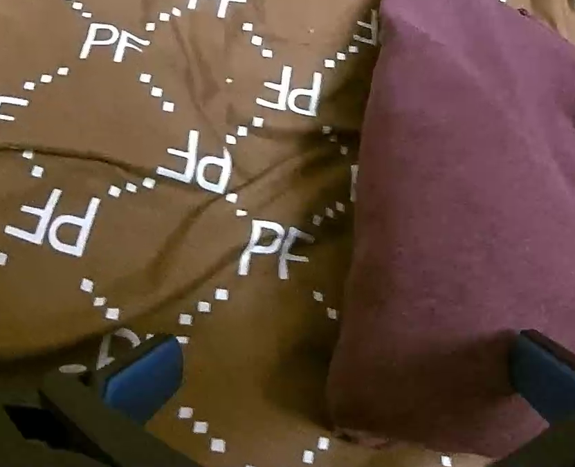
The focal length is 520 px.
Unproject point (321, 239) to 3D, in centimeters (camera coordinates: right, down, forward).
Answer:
(1.5, 0.3, 23.2)

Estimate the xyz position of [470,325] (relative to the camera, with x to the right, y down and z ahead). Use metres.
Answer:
(0.054, 0.028, 0.146)

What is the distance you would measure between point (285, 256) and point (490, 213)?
0.092 m

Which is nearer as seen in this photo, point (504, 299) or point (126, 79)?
point (504, 299)

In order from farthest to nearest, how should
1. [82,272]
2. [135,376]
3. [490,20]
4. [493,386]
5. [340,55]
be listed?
1. [340,55]
2. [490,20]
3. [82,272]
4. [493,386]
5. [135,376]

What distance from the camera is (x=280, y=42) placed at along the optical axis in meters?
0.261

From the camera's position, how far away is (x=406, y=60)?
0.663 ft

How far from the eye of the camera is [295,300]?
8.35 inches

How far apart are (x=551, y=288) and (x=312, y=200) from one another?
121 mm

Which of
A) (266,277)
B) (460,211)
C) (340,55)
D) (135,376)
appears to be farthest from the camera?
(340,55)

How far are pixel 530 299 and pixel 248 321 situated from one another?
108mm

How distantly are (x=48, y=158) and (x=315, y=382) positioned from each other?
5.60 inches

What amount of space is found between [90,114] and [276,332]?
0.123m

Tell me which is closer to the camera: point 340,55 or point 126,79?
point 126,79

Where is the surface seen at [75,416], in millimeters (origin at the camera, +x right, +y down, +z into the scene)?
(-37, 31, 79)

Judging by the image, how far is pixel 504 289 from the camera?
0.495ft

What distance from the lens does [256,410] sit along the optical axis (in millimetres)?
181

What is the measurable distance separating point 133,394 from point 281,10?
222 millimetres

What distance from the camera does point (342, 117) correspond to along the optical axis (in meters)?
0.265

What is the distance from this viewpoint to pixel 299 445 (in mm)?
177

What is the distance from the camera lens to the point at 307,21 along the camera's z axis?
26.8 cm

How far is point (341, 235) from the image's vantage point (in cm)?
23.7

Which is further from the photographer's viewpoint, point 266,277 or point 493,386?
point 266,277
